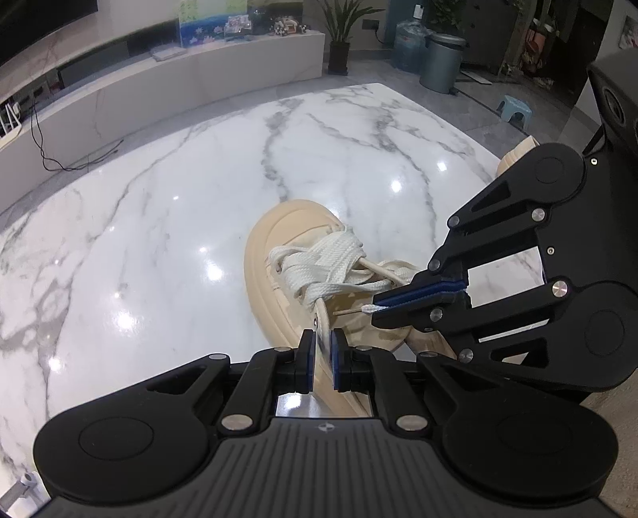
From the camera, how far is the cream shoe at pixel 275,238? Answer in cm.
about 24.2 cm
What's the front-to-back distance from point 132,125 to the bin at pixel 443,59, relative to the camera? Answer in cm.
about 36.3 cm
What is the direct line distance between the cream shoe at pixel 275,238 and point 320,377? Answer in cm.
about 11.6 cm
Hey, which is nearer the camera, the white marble table at pixel 159,199 or the low marble TV bench at pixel 159,80?
the white marble table
What's the range from the camera to point 320,377? Answer in cm.
about 19.1 cm
